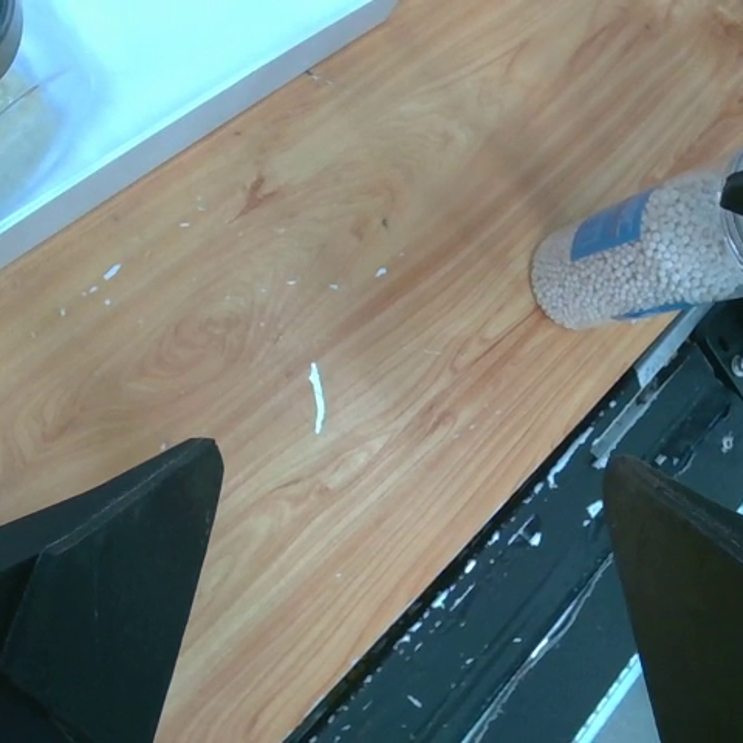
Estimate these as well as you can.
[request] gap between jaw tips and the blue label at pixel (610, 228)? Use a full sentence.
[reply] Measured at the fingertips, my distance to the blue label at pixel (610, 228) is 21.0 centimetres.
[request] The white tray at pixel (188, 58): left or right of the hand? Use a full sentence.
[reply] Aligning the TCP with the white tray at pixel (188, 58) requires a shift to the left.
[request] how far forward must the claw go to be level with the white tray at pixel (188, 58)
Use a full sentence.
[reply] Moving straight along its axis, the tool tip reaches the level of the white tray at pixel (188, 58) after 22.5 centimetres.
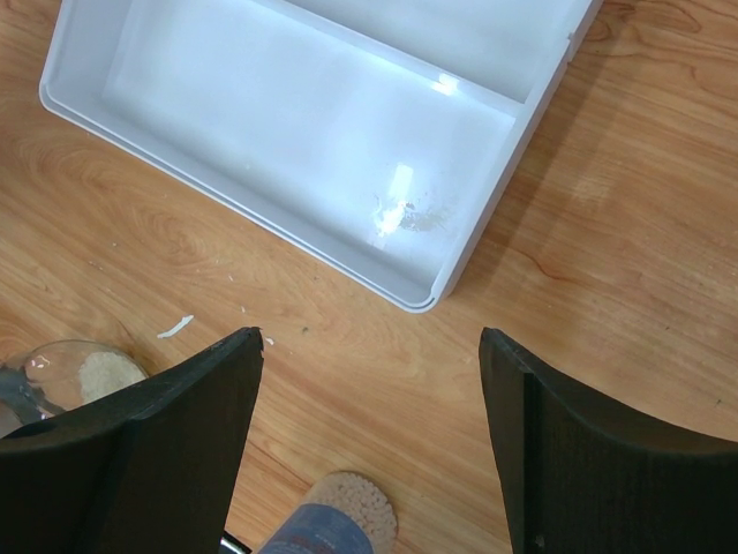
[request] gap between jaw tips and the tray at pixel (340, 112)? Use a full sentence.
[reply] Measured at the fingertips, my distance to the tray at pixel (340, 112) is 16.8 centimetres.
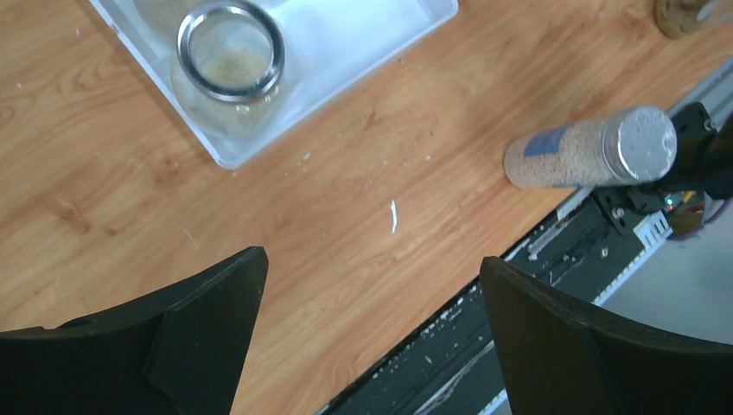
[request] gap between jaw tips and the white tray at pixel (344, 35)? Use a full sentence.
[reply] Measured at the fingertips, my distance to the white tray at pixel (344, 35) is 29.3 centimetres.
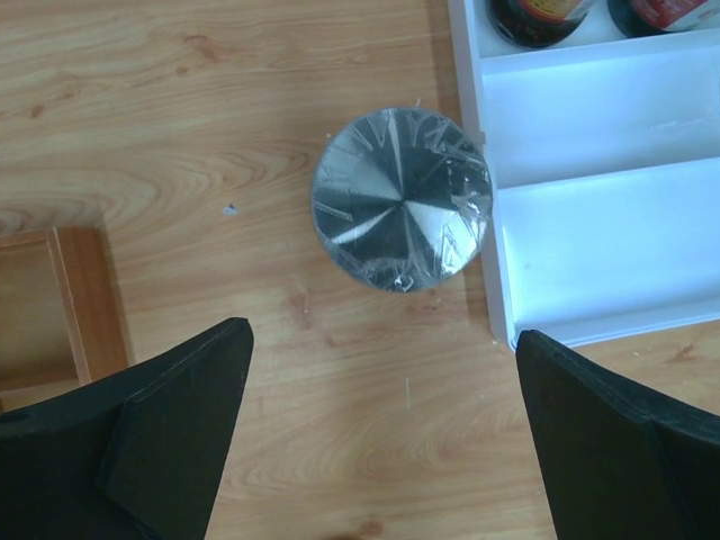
[request] gap between jaw tips and the wooden organizer at pixel (9, 325)? Use a full sentence.
[reply] Measured at the fingertips, my distance to the wooden organizer at pixel (9, 325) is 29.8 centimetres.
